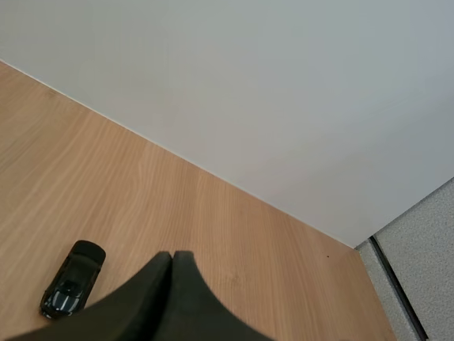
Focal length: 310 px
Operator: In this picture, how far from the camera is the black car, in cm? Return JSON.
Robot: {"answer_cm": 20.8}
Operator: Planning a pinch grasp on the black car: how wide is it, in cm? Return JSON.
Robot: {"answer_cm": 2.6}
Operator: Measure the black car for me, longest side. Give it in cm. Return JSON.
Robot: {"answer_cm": 6.1}
